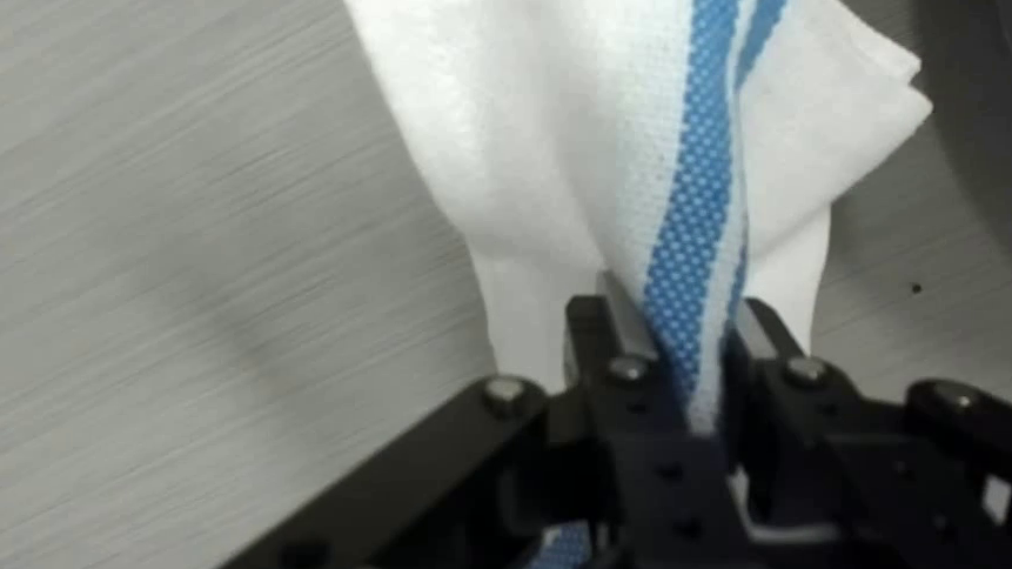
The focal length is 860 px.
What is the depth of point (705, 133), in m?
0.15
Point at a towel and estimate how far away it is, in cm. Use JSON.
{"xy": [647, 98], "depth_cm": 14.7}
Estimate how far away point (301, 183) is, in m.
0.29
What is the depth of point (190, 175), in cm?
28.5
